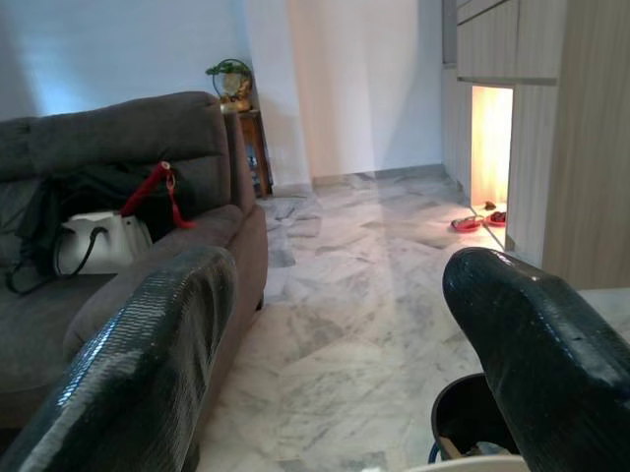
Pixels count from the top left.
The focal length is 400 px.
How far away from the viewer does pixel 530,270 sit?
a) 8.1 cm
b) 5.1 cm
a)

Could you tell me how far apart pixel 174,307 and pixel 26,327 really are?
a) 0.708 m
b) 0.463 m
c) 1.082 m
c)

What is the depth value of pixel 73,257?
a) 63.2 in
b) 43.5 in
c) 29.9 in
b)

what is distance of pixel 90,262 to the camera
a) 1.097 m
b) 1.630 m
a)

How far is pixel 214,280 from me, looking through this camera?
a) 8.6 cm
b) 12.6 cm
a)

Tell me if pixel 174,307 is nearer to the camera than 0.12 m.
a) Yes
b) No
a)

